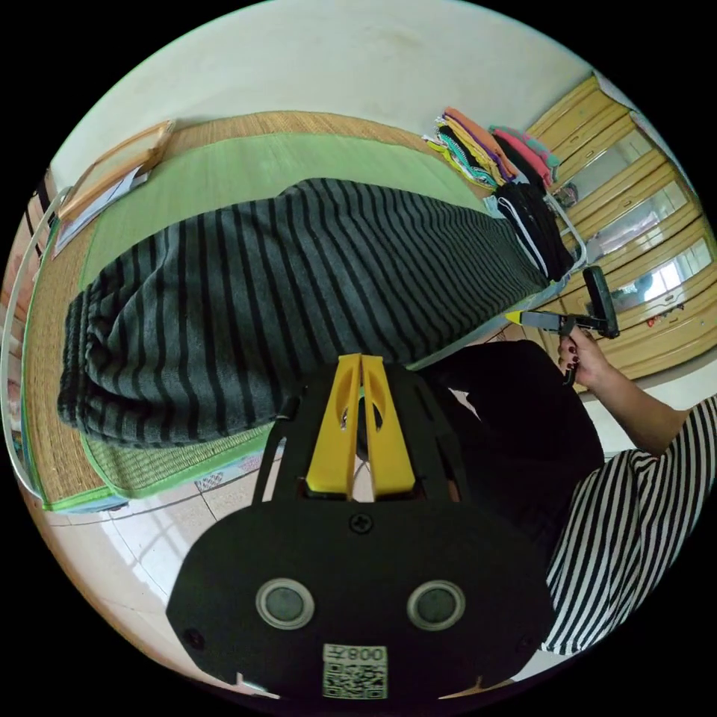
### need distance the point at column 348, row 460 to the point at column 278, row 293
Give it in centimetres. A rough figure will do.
Straight line: 22 cm.

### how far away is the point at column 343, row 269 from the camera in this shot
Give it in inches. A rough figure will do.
It's about 11 in away.

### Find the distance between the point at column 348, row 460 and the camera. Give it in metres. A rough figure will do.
0.07 m from the camera.

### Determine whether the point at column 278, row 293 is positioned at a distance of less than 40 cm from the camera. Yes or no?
Yes

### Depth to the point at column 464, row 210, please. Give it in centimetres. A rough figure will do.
Somewhere near 42 cm.

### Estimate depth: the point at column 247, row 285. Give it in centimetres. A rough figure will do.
About 21 cm from the camera.

